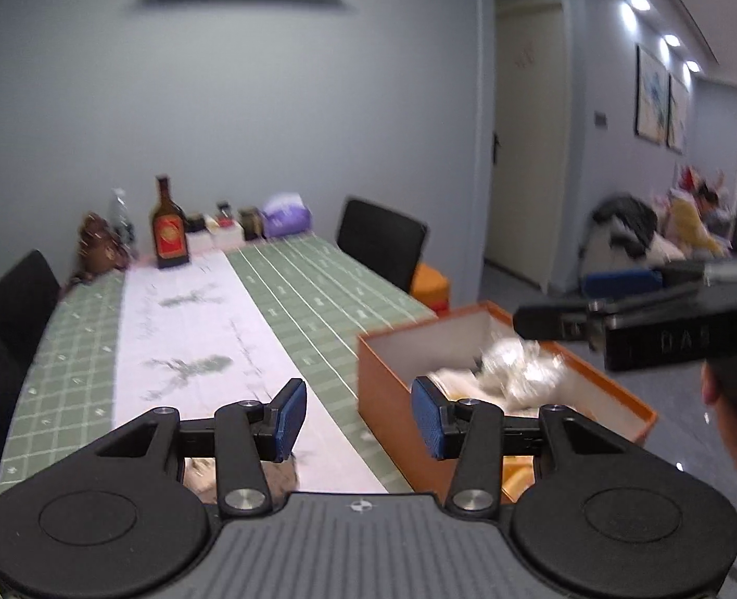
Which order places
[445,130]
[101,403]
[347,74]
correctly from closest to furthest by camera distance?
1. [101,403]
2. [347,74]
3. [445,130]

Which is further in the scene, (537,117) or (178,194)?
(537,117)

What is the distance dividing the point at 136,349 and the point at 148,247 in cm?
57.7

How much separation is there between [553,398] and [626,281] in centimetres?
23.2

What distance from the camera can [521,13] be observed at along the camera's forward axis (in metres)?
2.148

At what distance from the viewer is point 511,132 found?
2.620 meters

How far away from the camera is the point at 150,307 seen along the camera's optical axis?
76.0cm

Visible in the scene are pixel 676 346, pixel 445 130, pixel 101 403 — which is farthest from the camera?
pixel 445 130

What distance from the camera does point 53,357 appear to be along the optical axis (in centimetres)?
55.4

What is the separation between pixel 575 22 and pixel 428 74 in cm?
149.4

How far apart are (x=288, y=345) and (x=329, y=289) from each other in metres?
0.233

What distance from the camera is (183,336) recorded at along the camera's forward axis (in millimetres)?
661

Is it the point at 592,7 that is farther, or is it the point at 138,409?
the point at 592,7

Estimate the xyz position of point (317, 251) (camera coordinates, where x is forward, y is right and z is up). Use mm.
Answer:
(1079, -142, 133)

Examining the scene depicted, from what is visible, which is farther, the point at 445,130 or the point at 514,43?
the point at 514,43

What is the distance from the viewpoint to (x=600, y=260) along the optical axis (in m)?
2.354

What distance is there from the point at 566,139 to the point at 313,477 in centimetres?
257.7

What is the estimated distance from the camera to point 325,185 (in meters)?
1.295

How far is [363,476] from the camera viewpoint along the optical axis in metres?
0.404

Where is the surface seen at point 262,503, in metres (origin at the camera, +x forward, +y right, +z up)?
(0.060, -0.018, -0.036)

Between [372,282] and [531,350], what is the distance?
1.596 feet

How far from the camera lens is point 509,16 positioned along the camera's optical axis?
7.406 feet

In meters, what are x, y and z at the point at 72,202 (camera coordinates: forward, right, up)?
(0.876, -0.871, 0.282)
